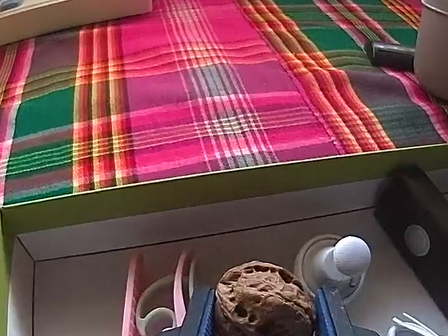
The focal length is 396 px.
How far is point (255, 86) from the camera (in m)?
0.216
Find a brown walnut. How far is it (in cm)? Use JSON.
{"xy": [265, 311], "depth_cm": 10.3}
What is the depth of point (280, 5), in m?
0.293
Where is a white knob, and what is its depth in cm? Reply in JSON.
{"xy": [345, 259], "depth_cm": 11.6}
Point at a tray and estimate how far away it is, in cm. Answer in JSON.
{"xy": [162, 188], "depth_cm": 12.3}
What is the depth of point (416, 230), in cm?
14.0
